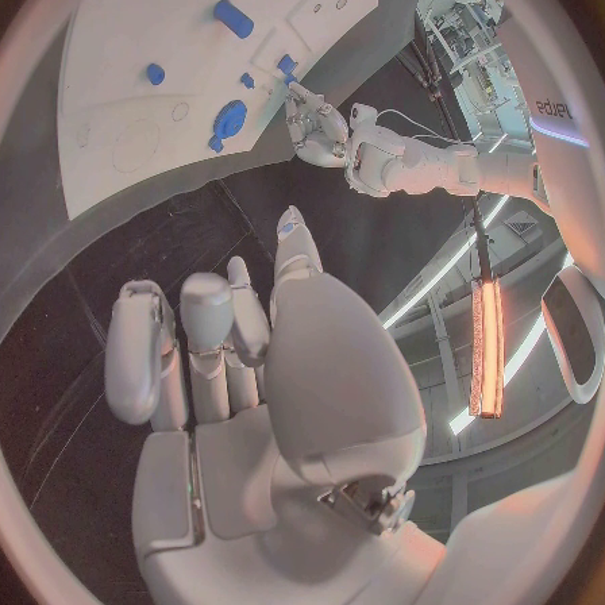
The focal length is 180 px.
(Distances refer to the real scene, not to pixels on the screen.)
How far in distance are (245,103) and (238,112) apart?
0.094 ft

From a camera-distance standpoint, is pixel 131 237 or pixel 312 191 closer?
pixel 131 237

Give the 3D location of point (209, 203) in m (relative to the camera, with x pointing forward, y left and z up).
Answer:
(0.687, 0.399, 0.346)

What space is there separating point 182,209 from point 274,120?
472 millimetres

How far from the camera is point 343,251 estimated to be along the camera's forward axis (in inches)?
38.81

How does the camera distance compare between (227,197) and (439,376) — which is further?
(439,376)

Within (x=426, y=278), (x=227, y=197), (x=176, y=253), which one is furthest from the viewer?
(x=426, y=278)

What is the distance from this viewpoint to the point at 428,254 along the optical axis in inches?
38.61

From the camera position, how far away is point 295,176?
78.9 centimetres

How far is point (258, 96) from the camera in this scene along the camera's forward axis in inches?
9.20

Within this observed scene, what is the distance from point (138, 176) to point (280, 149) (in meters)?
0.508

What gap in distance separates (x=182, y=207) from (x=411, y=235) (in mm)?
1146

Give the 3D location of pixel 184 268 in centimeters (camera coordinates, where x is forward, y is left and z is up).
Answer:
(64.6, 48.1, 11.0)

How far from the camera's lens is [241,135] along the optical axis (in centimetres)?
30.5

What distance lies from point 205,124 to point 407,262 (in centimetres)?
112.5

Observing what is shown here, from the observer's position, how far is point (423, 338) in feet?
8.494

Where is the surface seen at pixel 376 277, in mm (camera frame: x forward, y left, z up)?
(1065, -448, 119)

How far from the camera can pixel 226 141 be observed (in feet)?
0.917

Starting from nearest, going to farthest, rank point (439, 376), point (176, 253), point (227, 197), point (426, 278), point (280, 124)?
point (280, 124) → point (176, 253) → point (227, 197) → point (439, 376) → point (426, 278)

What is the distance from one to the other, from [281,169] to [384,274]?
0.754 m

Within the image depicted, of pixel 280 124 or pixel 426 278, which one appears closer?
pixel 280 124

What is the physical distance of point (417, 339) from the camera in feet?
8.687

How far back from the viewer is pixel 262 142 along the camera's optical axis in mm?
414
